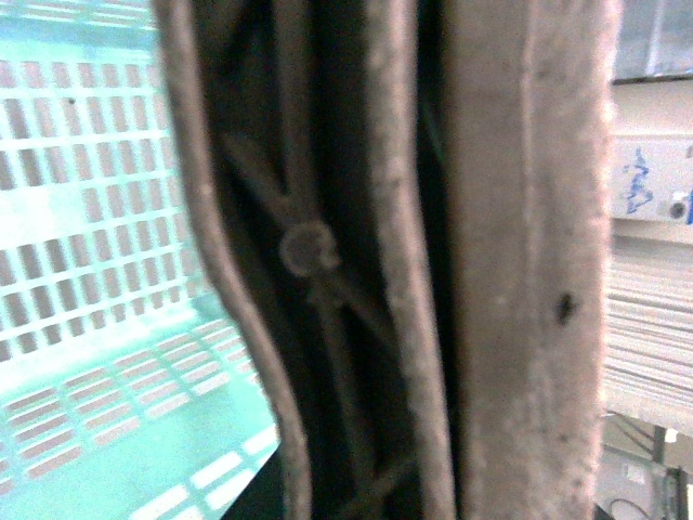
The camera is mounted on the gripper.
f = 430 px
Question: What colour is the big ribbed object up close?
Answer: Brown

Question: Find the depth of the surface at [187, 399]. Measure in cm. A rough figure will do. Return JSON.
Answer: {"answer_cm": 27}

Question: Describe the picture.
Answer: A brown, ribbed, plastic-looking object fills the middle of the view, with a turquoise slotted basket on the left and pale, cluttered items on the right.

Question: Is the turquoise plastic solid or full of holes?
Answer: It is full of holes.

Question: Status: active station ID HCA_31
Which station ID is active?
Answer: HCA_31

